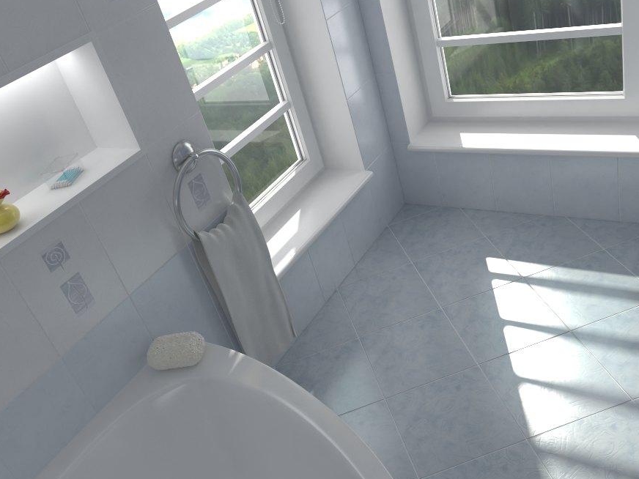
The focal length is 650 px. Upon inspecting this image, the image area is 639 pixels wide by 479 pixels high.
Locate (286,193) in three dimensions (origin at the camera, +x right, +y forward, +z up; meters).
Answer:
(-0.14, 2.69, 0.19)

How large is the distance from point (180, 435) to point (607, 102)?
200cm

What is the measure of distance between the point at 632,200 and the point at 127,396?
198 cm

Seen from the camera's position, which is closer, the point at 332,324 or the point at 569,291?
the point at 569,291

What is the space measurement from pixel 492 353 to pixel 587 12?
4.29 feet

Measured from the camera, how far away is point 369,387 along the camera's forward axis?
7.33ft

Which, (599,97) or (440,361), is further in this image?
(599,97)

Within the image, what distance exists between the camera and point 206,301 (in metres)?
2.11

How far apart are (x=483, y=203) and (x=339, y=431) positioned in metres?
1.66

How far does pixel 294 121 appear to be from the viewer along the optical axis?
2.71m

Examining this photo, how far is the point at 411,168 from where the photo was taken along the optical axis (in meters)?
3.01

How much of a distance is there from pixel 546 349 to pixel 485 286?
400 mm

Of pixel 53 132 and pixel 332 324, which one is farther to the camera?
pixel 332 324

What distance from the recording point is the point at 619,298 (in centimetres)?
226

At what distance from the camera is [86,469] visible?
1694mm

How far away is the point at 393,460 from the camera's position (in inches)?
77.4

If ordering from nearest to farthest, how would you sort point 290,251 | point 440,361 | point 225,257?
1. point 225,257
2. point 440,361
3. point 290,251

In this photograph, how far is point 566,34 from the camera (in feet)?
8.16

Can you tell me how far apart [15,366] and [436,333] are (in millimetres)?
1399

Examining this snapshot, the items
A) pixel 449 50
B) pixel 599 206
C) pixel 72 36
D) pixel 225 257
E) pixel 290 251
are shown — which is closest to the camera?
pixel 72 36

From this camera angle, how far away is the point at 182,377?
184 cm

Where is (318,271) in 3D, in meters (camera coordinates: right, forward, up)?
(0.00, 2.61, -0.13)

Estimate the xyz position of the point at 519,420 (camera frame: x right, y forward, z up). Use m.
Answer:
(0.60, 1.97, -0.54)
